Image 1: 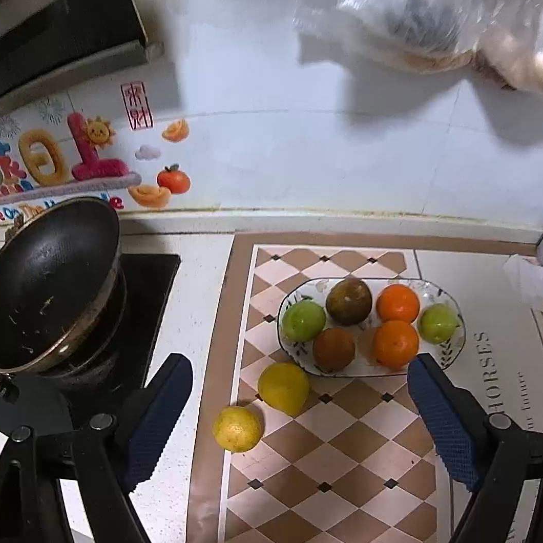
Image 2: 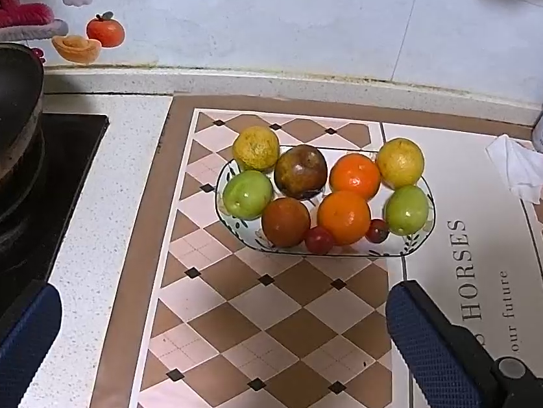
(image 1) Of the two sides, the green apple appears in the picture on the right.
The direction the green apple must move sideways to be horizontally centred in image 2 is left.
